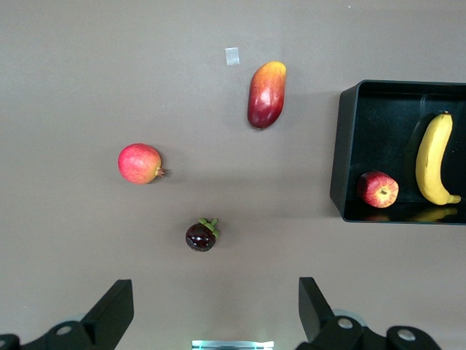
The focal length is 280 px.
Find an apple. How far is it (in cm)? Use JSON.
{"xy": [378, 189], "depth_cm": 52.2}
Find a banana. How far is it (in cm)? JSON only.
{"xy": [433, 158], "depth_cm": 53.8}
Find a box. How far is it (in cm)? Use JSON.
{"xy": [342, 157], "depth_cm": 51.0}
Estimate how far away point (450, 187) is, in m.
0.589
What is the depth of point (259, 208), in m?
0.597
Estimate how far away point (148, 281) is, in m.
0.641
